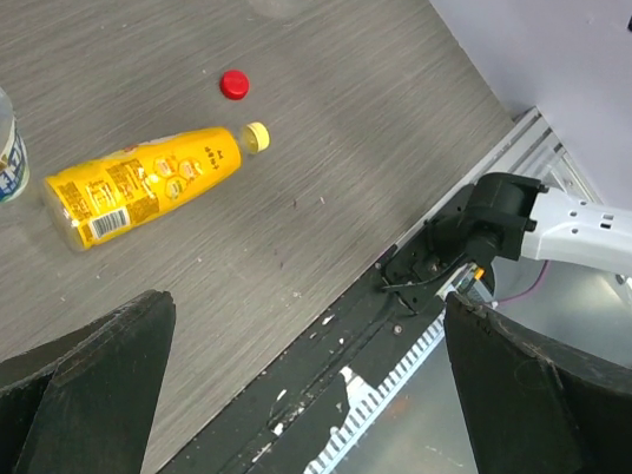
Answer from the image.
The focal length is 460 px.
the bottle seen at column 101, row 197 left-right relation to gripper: Left.
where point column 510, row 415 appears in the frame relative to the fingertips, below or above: Below.
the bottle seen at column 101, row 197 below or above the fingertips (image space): Above.
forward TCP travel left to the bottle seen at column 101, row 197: 19.3 centimetres.
